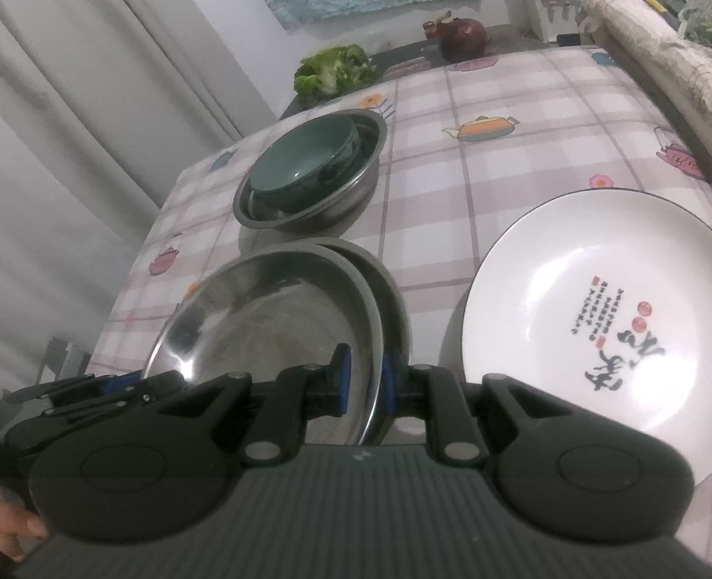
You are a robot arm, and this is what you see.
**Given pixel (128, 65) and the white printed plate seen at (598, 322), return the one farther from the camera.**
pixel (128, 65)

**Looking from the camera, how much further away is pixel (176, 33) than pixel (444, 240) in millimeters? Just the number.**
911

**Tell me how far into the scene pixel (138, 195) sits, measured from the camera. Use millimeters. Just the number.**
1207

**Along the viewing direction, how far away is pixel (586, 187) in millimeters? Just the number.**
208

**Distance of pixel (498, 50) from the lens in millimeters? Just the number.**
467

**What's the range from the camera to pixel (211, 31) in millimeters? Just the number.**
1176

